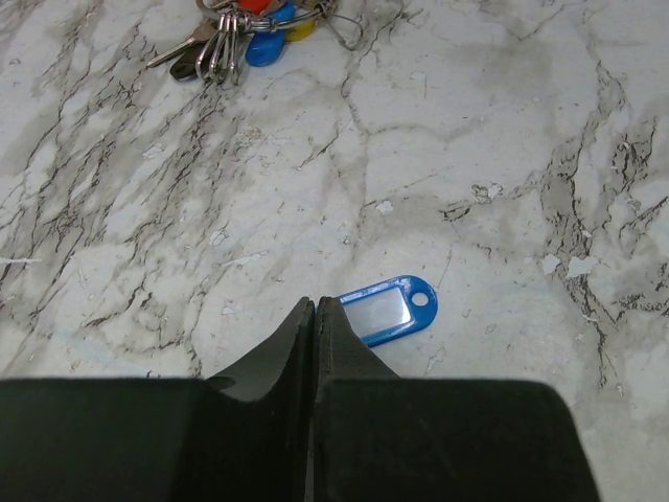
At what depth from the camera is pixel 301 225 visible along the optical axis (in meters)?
0.175

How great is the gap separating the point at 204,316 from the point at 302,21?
0.576 ft

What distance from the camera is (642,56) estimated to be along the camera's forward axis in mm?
197

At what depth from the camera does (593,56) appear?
0.201m

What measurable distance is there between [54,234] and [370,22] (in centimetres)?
20.1

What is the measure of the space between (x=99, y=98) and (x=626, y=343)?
0.918 ft

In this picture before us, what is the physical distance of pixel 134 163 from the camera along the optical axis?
205mm

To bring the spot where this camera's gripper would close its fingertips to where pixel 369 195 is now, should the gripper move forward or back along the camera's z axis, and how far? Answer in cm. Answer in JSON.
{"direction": "forward", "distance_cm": 2.9}

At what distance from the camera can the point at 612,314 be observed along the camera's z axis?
0.466 ft

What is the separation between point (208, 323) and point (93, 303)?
0.174 ft

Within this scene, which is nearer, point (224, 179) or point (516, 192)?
point (516, 192)

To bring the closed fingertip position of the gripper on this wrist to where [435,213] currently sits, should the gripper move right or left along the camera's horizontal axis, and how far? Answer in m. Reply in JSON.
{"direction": "right", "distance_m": 0.047}

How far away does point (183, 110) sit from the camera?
0.219 meters

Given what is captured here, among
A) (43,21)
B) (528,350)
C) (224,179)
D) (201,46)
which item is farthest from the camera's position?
(43,21)

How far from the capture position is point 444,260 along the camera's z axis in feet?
0.522

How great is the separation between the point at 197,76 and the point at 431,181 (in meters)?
0.149

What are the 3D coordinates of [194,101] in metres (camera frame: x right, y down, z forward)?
(-0.078, -0.084, 0.221)

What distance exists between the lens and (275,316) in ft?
0.515

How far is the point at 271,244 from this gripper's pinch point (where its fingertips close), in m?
0.039

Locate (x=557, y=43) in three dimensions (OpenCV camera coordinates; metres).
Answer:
(0.113, -0.110, 0.209)

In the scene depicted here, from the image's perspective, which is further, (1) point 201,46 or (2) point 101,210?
(1) point 201,46

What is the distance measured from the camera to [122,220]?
18.8 centimetres

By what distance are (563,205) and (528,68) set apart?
0.271 feet

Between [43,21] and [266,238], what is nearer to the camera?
[266,238]

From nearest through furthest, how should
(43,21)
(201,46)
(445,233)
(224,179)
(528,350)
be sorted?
(528,350) < (445,233) < (224,179) < (201,46) < (43,21)

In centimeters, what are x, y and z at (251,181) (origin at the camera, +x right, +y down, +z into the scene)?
(-4.0, -3.5, 19.0)

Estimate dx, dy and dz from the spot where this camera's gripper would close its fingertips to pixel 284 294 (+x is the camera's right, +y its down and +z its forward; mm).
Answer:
(-14, -4, 12)
